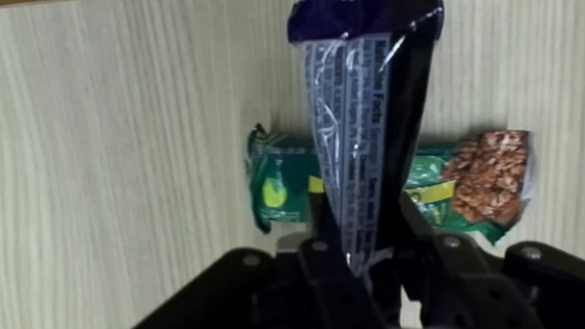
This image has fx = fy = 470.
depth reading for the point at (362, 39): 12.9 centimetres
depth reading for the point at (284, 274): 12.2 centimetres
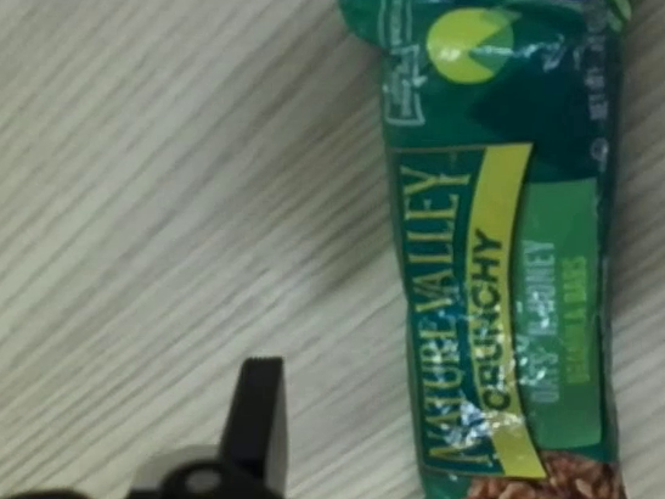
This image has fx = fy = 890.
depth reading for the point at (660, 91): 16.9 centimetres
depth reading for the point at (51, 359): 20.7 centimetres
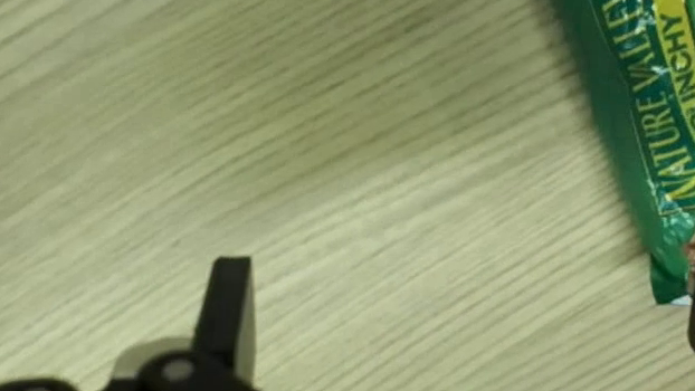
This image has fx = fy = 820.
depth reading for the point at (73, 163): 22.4 centimetres
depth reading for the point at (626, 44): 20.5 centimetres
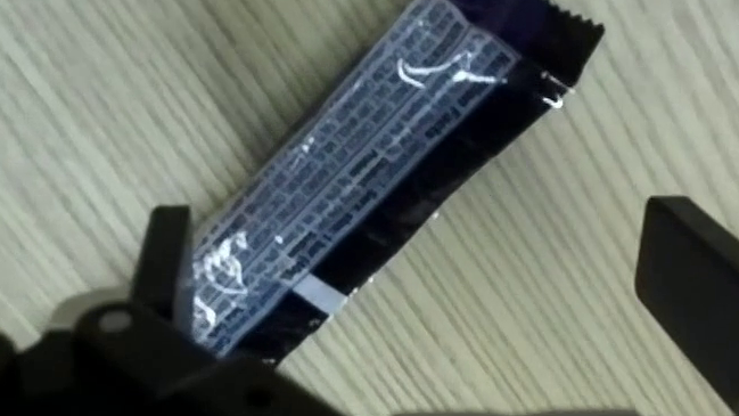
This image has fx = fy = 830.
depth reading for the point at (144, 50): 18.2 centimetres
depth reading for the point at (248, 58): 18.6 centimetres
